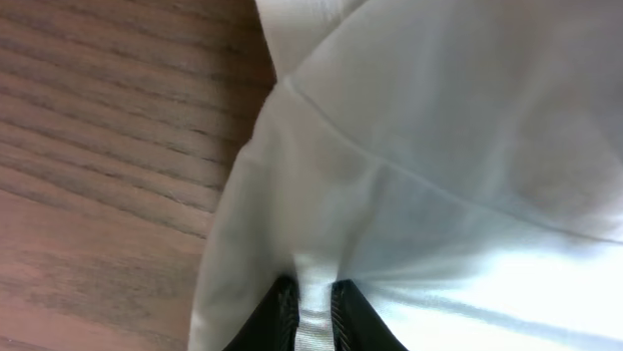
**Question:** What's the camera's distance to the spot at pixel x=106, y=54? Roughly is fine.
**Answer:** 0.07 m

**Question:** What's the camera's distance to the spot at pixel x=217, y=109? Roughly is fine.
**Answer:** 0.08 m

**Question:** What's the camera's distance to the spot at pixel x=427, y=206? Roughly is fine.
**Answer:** 0.08 m

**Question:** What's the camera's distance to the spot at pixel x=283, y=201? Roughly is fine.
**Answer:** 0.08 m

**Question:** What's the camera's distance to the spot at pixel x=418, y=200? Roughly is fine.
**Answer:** 0.08 m

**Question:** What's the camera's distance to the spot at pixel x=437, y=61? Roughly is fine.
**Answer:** 0.07 m

